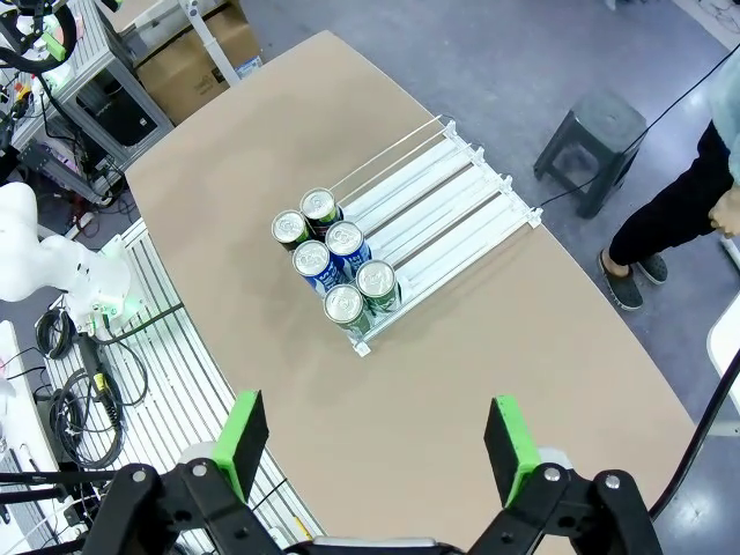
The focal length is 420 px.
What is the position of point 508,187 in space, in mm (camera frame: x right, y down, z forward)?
(244, -175, 691)

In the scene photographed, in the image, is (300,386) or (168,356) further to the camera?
(168,356)

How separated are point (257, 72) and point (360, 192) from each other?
0.436 m

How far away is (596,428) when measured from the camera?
57.3cm

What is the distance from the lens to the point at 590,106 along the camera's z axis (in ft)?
4.090

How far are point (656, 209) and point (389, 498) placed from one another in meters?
1.058

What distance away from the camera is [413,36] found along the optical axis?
6.283ft

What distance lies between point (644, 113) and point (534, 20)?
2.648 feet

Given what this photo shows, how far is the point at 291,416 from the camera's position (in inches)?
25.55

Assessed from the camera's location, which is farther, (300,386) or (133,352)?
(133,352)

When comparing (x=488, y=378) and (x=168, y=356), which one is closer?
(x=488, y=378)

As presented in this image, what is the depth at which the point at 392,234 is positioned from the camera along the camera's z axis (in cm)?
70.1

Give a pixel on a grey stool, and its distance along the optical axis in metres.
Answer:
[594, 132], 1.219 metres

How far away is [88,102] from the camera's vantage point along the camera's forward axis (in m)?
1.661

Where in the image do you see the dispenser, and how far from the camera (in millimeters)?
[446,191], 708 millimeters

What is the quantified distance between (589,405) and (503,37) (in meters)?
2.010

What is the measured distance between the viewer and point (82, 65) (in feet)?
4.160

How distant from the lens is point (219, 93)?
6.319ft

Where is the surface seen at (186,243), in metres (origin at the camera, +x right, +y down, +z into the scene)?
(-0.358, -0.087, 0.765)
